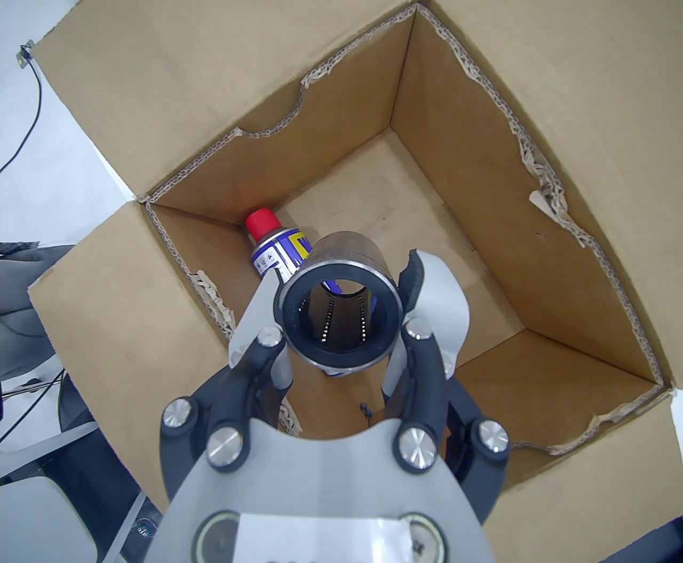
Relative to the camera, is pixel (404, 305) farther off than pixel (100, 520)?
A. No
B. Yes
A
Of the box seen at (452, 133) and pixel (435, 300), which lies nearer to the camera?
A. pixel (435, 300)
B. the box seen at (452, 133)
A
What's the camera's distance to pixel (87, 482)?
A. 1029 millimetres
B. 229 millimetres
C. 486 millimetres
C
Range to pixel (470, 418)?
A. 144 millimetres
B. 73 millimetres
B
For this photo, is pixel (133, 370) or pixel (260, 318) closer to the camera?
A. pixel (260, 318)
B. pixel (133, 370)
A
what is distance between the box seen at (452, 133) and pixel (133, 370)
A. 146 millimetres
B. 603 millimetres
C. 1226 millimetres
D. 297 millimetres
D
